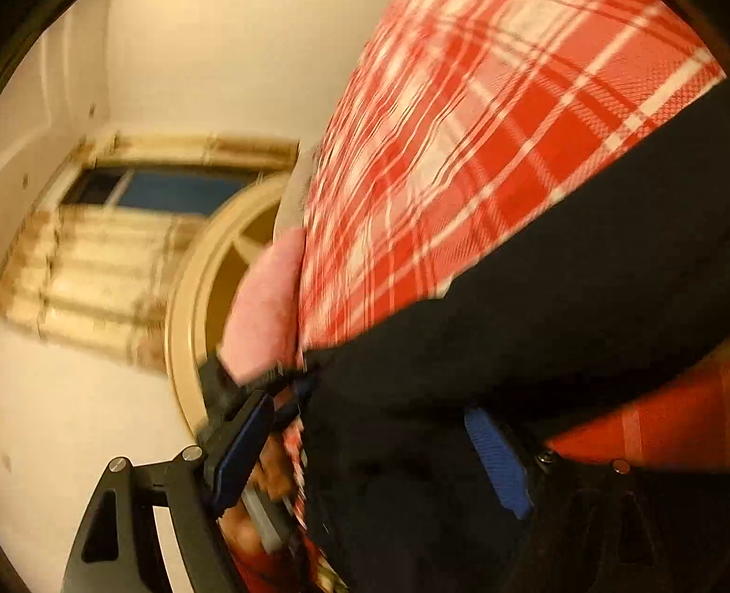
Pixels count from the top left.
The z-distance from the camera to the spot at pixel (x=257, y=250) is 55.4in.
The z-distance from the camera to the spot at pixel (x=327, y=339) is 17.0in.
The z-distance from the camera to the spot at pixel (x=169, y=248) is 50.3in.
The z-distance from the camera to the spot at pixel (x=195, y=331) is 43.2in.
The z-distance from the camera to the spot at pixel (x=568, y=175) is 3.9in.
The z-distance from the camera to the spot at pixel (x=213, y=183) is 64.5in.
